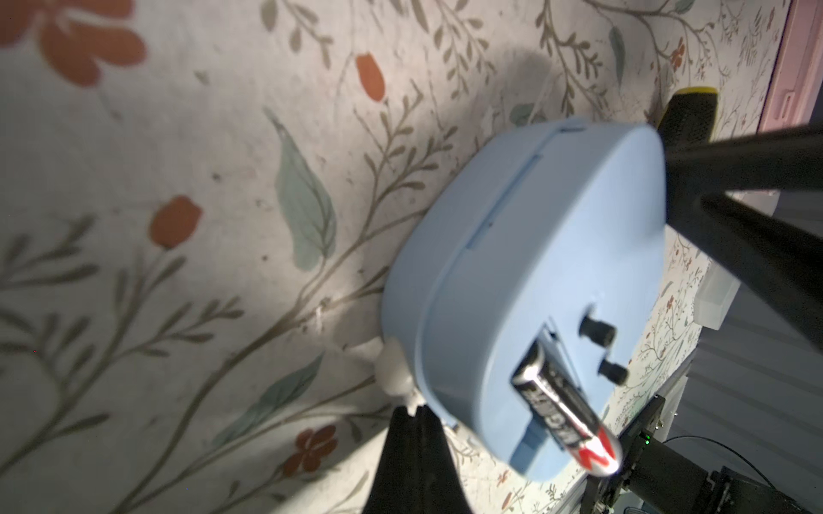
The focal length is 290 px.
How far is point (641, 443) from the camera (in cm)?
32.1
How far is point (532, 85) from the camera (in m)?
0.10
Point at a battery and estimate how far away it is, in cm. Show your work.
Position in the image: (553, 397)
Opposite edges: (547, 429), (584, 399)
Size in the image = √((584 - 547)² + (429 - 399)²) = 48 px
True size ≈ 1.2 cm
Distance from the camera = focal length × true size / size in the image = 290 × 1.2 / 48 = 7.2 cm
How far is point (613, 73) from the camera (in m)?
0.12
